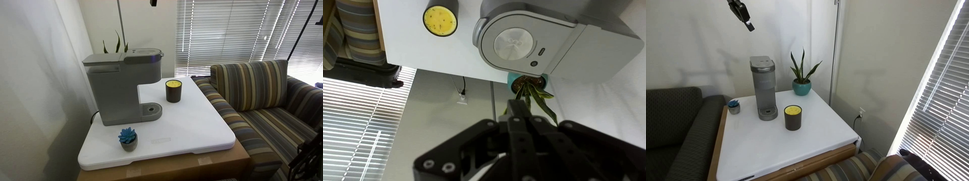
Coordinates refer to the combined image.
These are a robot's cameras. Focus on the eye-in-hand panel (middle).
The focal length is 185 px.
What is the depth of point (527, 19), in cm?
26.8
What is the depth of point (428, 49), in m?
0.67
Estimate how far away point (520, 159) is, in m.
0.08
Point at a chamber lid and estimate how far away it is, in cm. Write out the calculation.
Location: (525, 45)
Edge pixels: (493, 46), (533, 41)
Span in pixels = sqrt((533 - 493)**2 + (46 - 41)**2) = 40 px
True span ~ 6.2 cm
Distance from the camera = focal length * true span / span in pixels = 185 * 6.2 / 40 = 28.7 cm
